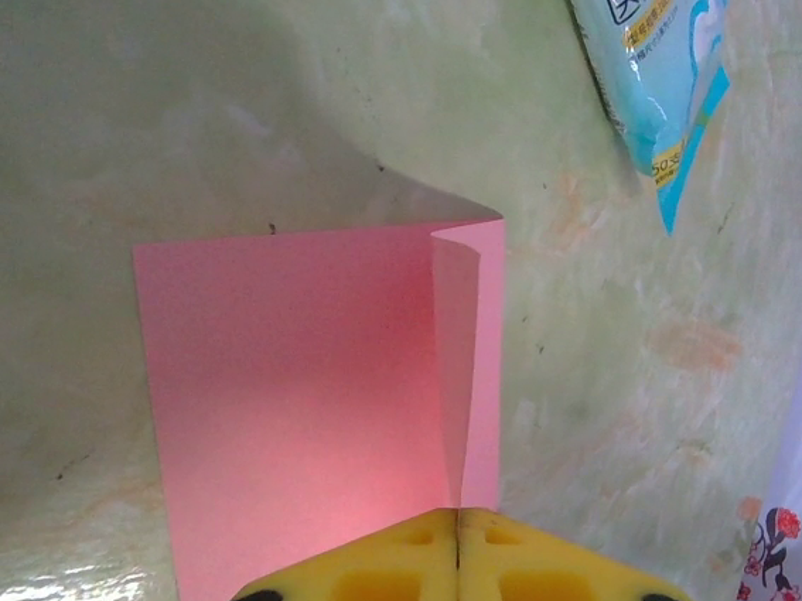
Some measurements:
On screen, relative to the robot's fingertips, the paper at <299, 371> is higher.
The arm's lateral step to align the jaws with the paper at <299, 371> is 3.4 cm to the left.
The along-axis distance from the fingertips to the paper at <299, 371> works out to 2.8 cm.
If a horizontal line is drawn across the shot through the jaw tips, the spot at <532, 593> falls below it.
